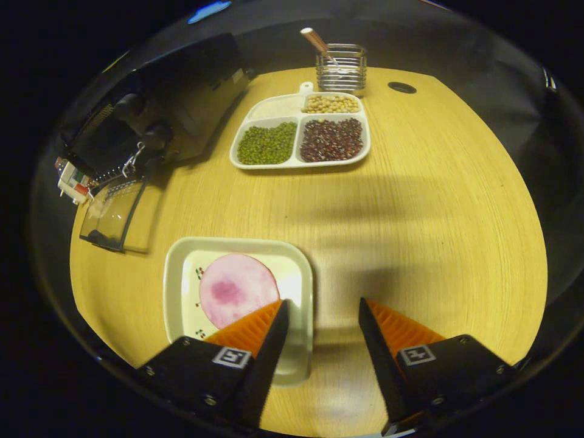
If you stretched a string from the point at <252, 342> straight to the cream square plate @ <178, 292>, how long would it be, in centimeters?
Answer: Roughly 12.9cm.
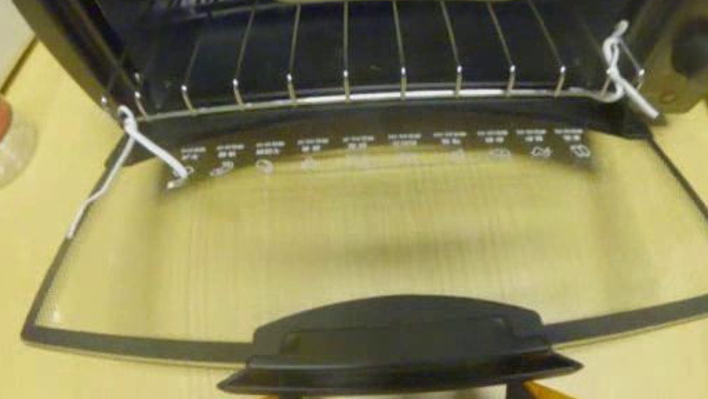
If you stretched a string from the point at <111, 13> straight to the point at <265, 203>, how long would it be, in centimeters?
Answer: Roughly 13.5cm.
